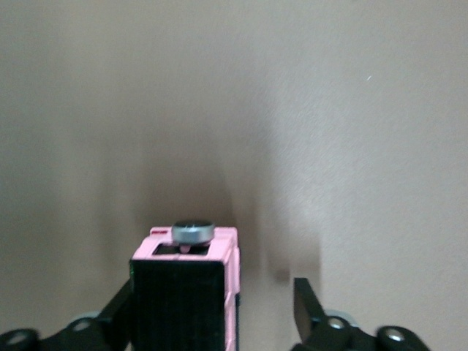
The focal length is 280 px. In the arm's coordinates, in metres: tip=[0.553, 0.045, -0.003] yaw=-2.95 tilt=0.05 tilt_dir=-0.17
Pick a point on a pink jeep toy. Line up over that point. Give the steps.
Pink jeep toy: pixel (186, 285)
Going straight down, the gripper lands at: (218, 285)
Gap right in the picture ≈ -0.008 m
Gap up in the picture ≈ 0.022 m
Picture right, in the arm's axes = (cos(yaw), sin(yaw)) = (cos(-2.95), sin(-2.95)) = (-0.982, -0.190)
Picture up, in the arm's axes = (-sin(yaw), cos(yaw)) = (0.190, -0.982)
Move = gap right × picture right + gap up × picture up = -0.008 × (-0.982, -0.190) + 0.022 × (0.190, -0.982) = (0.012, -0.020) m
New position = tip + move = (0.553, 0.045) + (0.012, -0.020) = (0.565, 0.025) m
Distance to move = √(0.012² + (-0.020)²) = 0.023 m
Lined up before moving (within 0.02 m)? 0.023 ≥ 0.02, so no
